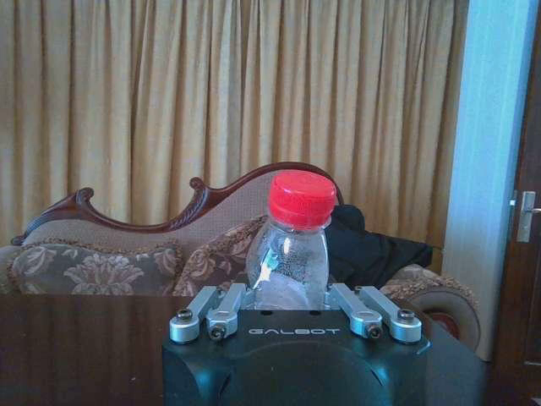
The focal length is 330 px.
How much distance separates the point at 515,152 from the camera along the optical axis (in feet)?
5.101

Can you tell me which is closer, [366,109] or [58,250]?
[58,250]

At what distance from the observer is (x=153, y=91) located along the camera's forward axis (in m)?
2.185

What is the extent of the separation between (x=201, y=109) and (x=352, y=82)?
106.5 cm

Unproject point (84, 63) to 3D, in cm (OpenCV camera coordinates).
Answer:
(-116.2, -90.4, 210.1)

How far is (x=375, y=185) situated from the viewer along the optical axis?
2461 millimetres

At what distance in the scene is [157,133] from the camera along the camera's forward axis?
2206mm

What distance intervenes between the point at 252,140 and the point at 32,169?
1445 mm

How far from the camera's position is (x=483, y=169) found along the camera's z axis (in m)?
1.764

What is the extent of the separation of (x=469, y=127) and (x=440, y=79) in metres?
0.681

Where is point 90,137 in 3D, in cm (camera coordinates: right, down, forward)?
(-115.8, -44.3, 215.8)

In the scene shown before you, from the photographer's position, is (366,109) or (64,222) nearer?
(64,222)

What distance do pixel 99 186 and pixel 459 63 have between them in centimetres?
267.2

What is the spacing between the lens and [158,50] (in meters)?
2.151

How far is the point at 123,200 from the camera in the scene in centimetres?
216.7

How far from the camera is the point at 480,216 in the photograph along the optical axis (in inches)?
69.67

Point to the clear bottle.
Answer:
(290,245)
